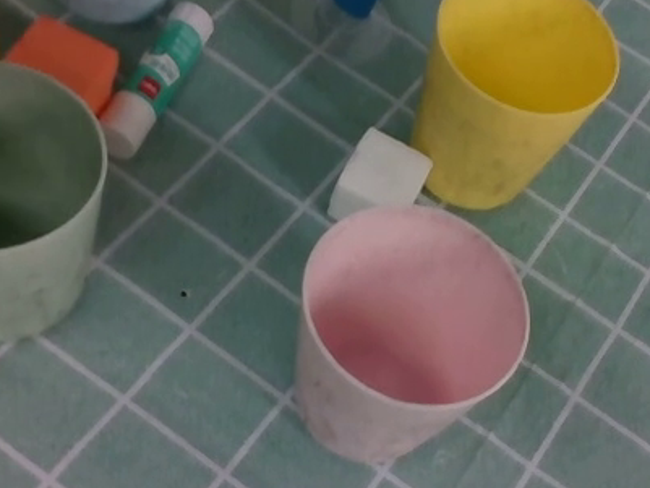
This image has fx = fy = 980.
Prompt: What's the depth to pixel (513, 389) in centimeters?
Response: 42 centimeters

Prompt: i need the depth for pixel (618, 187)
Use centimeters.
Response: 50 centimeters

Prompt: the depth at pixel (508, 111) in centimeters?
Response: 39 centimeters

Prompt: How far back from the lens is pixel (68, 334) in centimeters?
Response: 40 centimeters

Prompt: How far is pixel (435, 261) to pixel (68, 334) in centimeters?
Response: 15 centimeters

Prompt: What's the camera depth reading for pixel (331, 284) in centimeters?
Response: 37 centimeters

